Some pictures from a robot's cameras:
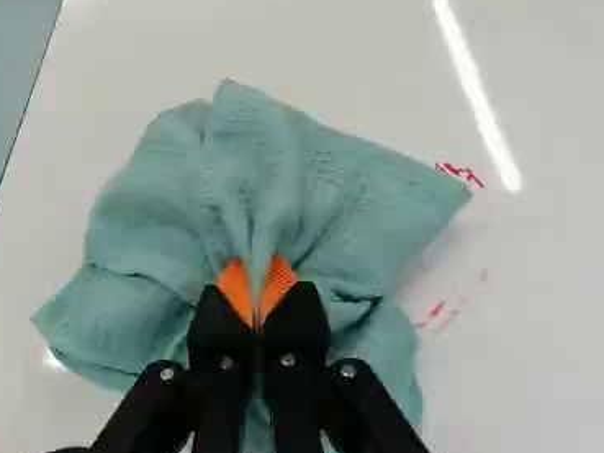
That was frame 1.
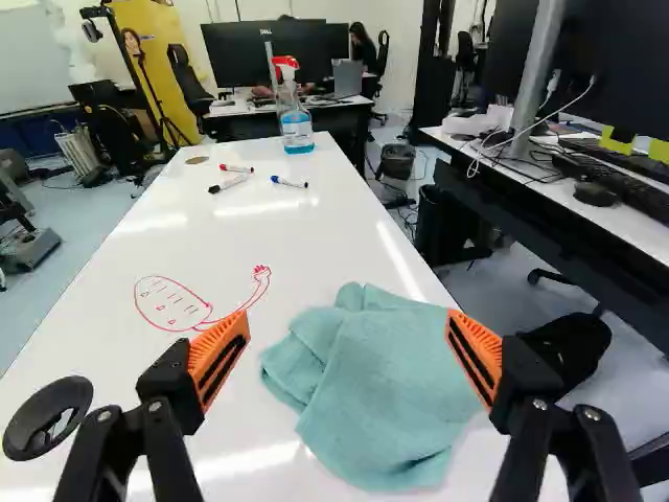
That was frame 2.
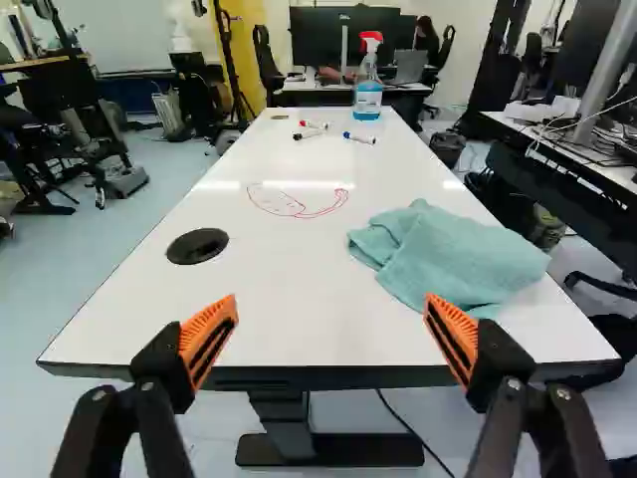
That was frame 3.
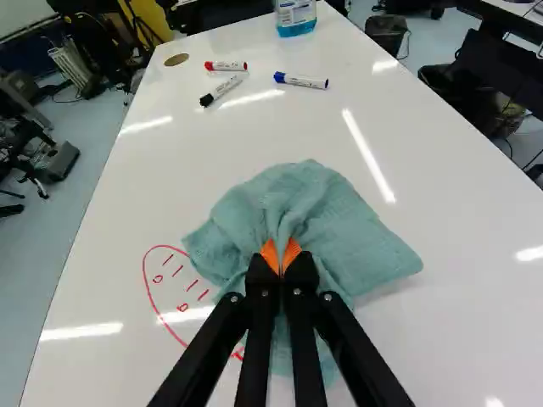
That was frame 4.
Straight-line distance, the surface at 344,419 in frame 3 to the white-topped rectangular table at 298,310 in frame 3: 0.765 metres.
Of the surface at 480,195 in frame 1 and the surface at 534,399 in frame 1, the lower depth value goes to the surface at 534,399 in frame 1.
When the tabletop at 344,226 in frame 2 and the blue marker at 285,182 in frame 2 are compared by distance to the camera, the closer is the tabletop.
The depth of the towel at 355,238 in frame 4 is 0.204 metres.
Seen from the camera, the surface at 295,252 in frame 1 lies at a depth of 0.195 metres.
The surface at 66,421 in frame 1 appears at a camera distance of 0.183 metres.
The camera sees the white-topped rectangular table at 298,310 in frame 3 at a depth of 0.264 metres.
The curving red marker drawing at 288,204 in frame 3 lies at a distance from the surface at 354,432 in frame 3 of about 0.789 metres.
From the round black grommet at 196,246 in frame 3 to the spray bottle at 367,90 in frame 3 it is 0.865 metres.
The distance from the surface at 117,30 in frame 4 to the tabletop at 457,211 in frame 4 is 3.979 metres.
